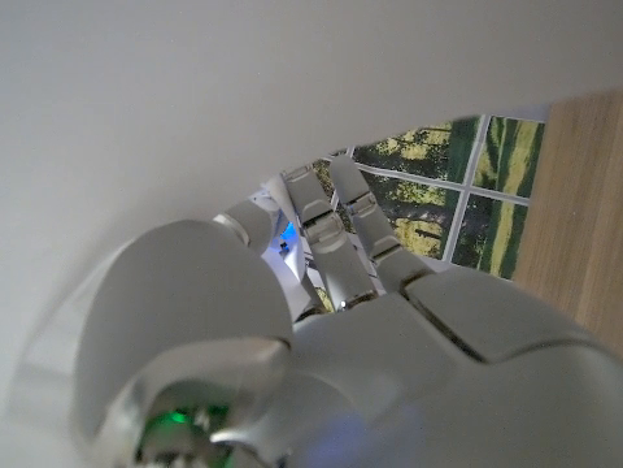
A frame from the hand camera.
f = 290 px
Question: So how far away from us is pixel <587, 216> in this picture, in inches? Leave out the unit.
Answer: 13.7

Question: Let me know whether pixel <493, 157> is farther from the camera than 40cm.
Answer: yep

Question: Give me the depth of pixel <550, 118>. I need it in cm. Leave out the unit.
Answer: 48.6

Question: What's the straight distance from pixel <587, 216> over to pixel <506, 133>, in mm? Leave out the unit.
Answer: 215

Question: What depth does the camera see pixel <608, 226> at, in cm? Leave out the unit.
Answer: 31.2

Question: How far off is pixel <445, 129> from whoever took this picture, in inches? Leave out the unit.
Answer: 21.0

